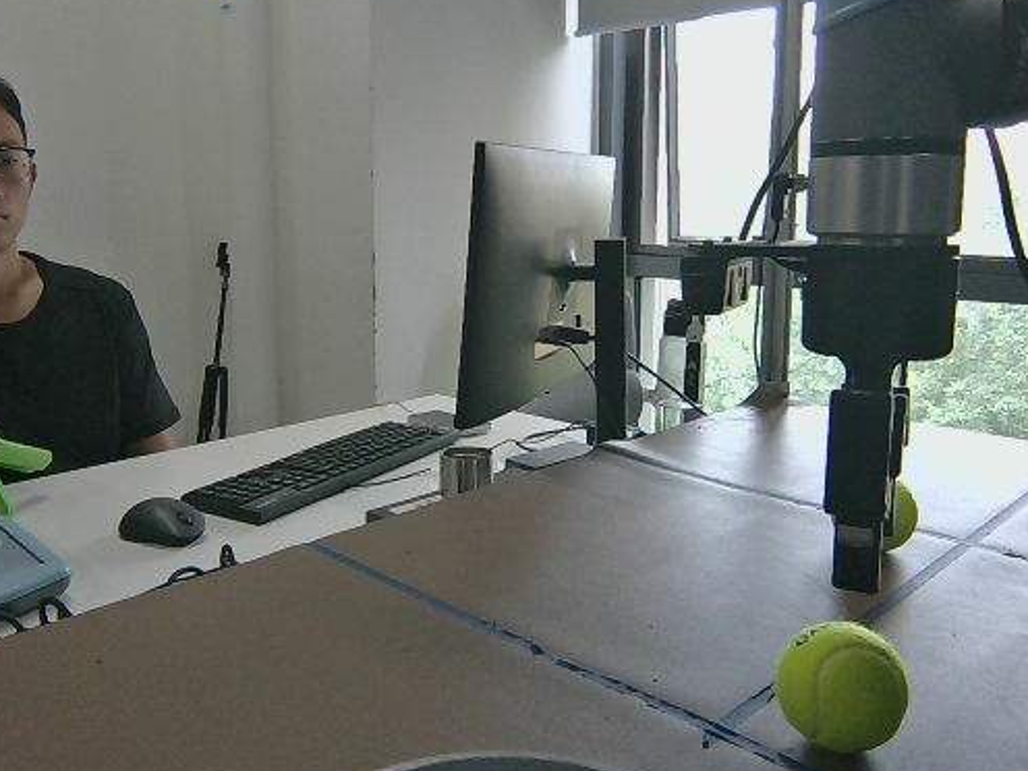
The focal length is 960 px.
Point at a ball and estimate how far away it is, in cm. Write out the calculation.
Pixel: (844, 682)
Endpoints: (776, 688), (908, 688)
Size in pixels = 908 - 776 = 132 px
Real size ≈ 6.6 cm
Distance = focal length * real size / size in pixels = 960 * 6.6 / 132 = 48.0 cm
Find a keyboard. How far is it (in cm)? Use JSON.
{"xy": [318, 471], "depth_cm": 131.5}
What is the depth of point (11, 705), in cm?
56.5
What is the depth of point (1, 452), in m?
1.19
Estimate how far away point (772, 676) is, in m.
0.60
